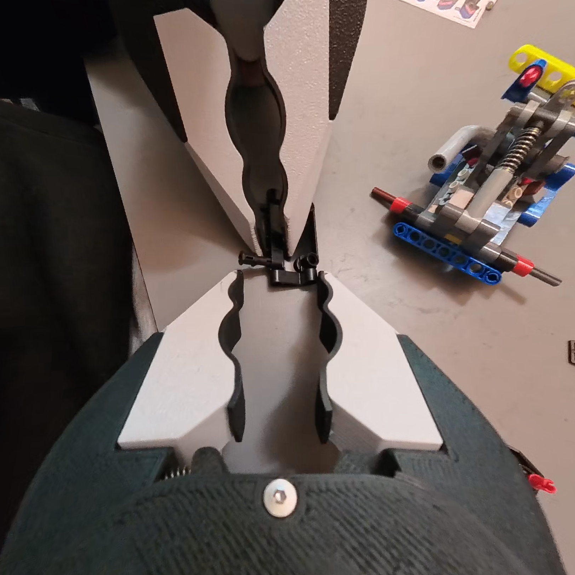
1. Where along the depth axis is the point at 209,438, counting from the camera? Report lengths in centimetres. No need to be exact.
7cm
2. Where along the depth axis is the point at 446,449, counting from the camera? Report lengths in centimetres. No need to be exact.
6cm
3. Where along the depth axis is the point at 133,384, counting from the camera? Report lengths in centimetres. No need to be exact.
7cm
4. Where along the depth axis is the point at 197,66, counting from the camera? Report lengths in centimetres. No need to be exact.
11cm
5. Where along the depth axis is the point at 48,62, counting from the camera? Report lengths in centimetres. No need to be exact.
21cm
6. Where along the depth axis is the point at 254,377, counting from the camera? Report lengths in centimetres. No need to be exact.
14cm
